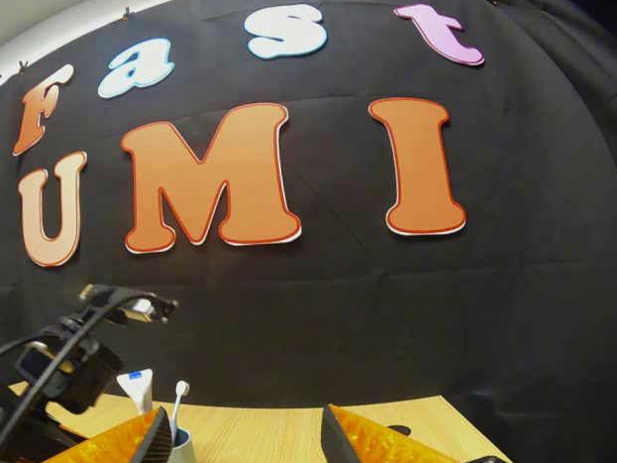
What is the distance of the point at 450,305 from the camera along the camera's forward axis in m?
0.532

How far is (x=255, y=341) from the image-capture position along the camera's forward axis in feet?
1.830

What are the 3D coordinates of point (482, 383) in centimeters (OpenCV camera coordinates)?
(38.5, 32.6, 51.9)

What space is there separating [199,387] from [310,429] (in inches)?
10.48

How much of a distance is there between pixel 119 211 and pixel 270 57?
50.7 cm

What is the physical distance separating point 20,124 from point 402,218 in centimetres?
114.9

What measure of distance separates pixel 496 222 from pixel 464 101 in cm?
27.8

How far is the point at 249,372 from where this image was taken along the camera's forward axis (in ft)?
1.836

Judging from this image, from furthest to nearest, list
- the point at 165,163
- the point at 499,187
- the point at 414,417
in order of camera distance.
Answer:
the point at 165,163
the point at 499,187
the point at 414,417

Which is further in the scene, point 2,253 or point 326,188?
point 2,253

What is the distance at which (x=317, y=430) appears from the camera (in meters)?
0.450

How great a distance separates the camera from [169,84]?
2.029 feet

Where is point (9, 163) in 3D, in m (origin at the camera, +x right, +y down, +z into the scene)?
(-0.897, -0.300, 0.643)

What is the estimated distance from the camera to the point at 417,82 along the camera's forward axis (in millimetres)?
562

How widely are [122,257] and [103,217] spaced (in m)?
0.115

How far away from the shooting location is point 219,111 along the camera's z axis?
0.590 m

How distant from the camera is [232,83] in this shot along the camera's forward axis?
0.600 metres

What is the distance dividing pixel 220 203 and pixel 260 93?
0.898 ft

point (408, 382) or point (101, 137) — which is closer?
point (408, 382)

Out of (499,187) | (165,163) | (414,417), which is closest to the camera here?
(414,417)

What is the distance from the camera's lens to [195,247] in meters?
0.567

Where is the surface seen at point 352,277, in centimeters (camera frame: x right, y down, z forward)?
(7.7, 8.7, 54.6)
